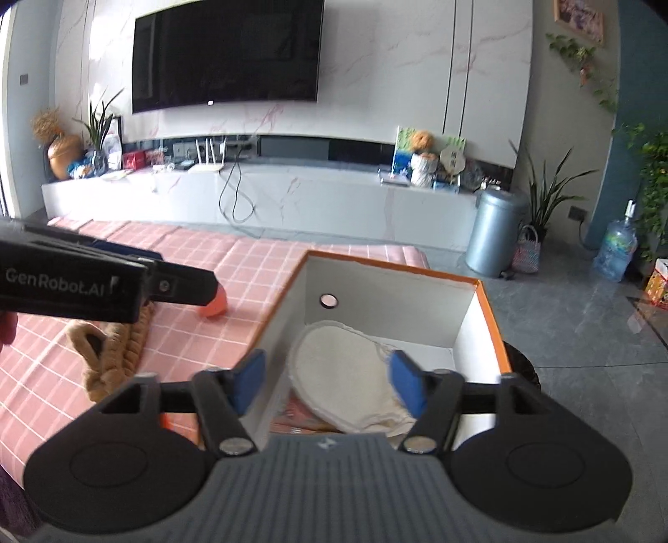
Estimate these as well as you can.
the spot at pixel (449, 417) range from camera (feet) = 0.2
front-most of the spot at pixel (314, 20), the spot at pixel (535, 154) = spot at pixel (314, 20)
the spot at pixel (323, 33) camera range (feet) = 4.1
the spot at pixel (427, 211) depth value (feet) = 4.8
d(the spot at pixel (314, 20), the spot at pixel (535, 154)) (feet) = 4.6
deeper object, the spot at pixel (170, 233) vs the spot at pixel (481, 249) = spot at pixel (481, 249)
